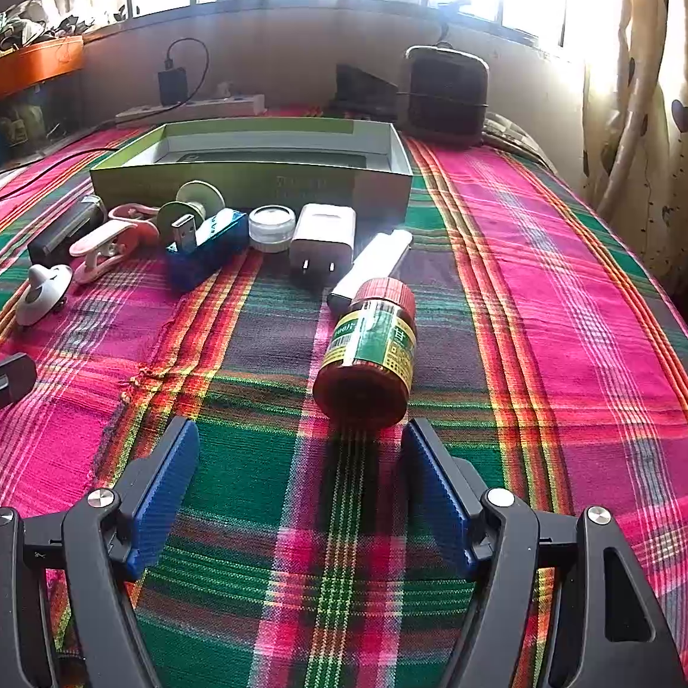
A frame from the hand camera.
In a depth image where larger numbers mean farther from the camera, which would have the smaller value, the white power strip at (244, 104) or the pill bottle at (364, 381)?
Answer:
the pill bottle
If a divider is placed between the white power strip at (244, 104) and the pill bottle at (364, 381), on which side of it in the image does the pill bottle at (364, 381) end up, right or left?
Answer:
right
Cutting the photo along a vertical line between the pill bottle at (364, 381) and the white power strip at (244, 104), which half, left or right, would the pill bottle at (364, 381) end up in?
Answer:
right
